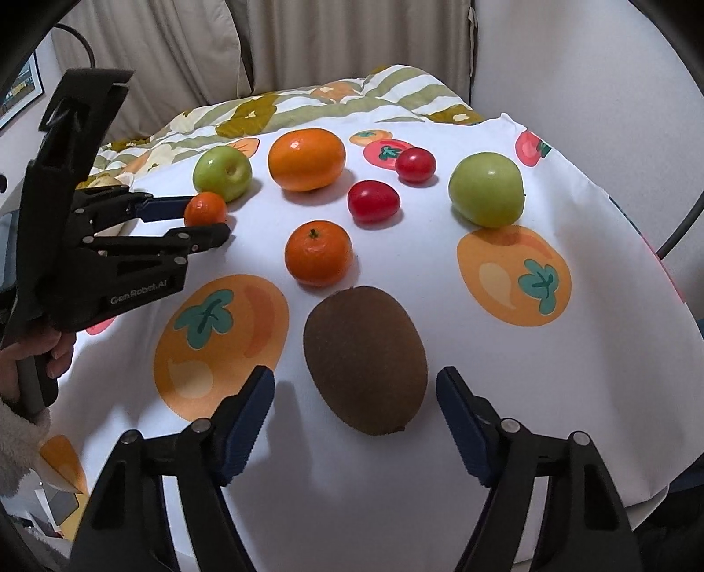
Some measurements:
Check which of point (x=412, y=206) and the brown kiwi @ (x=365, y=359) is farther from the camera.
point (x=412, y=206)
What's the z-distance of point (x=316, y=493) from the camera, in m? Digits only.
0.10
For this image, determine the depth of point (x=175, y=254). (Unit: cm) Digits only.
13
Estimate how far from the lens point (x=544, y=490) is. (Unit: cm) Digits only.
8
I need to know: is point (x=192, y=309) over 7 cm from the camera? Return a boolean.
true
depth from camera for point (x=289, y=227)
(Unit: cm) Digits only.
19
